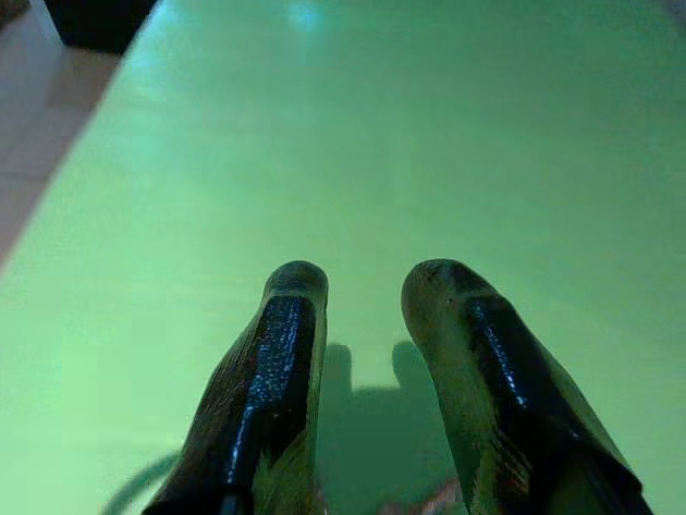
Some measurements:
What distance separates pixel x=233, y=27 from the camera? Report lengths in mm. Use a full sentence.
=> The depth of pixel x=233, y=27 is 325 millimetres.
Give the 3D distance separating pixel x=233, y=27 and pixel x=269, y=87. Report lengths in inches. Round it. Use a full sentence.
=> In the real scene, pixel x=233, y=27 and pixel x=269, y=87 are separated by 3 inches, point to point.
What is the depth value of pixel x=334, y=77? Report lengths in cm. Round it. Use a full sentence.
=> Pixel x=334, y=77 has a depth from the camera of 30 centimetres.
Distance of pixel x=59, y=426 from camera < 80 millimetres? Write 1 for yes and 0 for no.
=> 0
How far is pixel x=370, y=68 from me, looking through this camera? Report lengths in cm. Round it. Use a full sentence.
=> Relative to the camera, pixel x=370, y=68 sits at a depth of 31 centimetres.
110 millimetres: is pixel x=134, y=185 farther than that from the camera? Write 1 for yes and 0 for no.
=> 1
